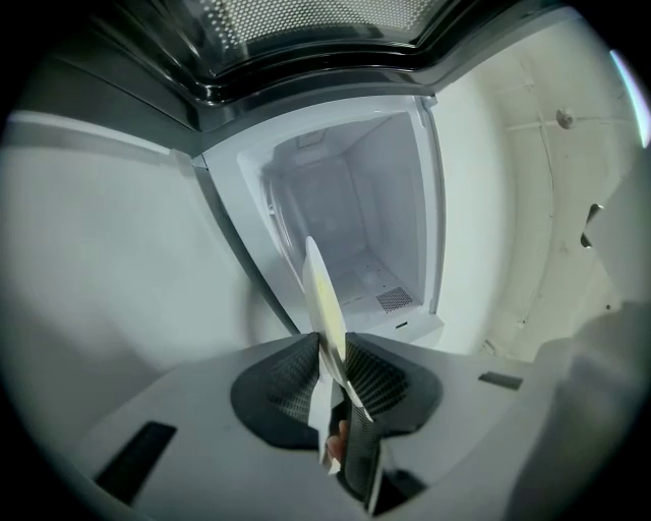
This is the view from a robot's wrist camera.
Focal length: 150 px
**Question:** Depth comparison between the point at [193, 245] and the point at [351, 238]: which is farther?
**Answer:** the point at [351, 238]

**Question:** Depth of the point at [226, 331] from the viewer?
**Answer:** about 104 millimeters

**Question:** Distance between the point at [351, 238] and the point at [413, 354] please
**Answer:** about 397 millimeters

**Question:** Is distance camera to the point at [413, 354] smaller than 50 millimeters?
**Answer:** nope

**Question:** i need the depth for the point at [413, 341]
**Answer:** about 231 millimeters

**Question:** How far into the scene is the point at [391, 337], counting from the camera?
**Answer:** about 250 millimeters

